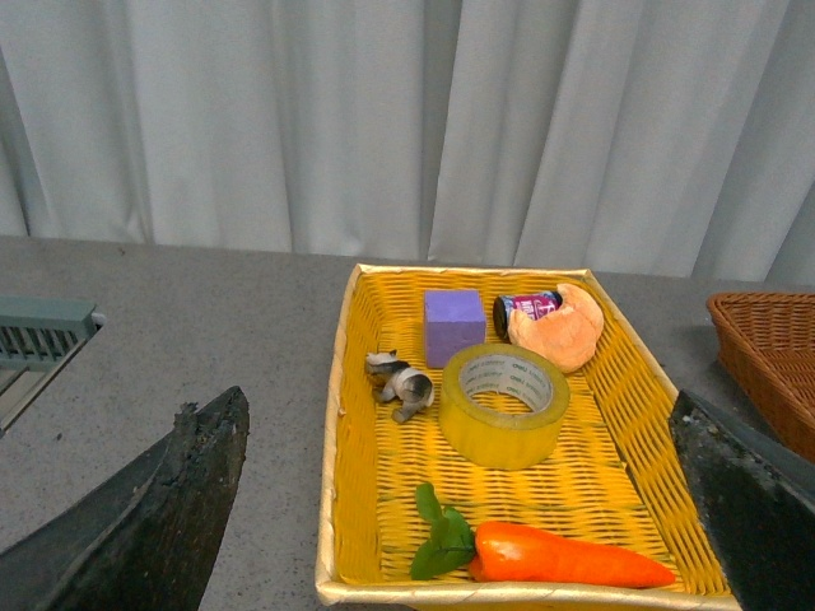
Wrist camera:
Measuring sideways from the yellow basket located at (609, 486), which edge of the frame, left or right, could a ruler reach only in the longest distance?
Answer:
left
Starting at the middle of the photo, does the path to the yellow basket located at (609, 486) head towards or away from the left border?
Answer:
away from
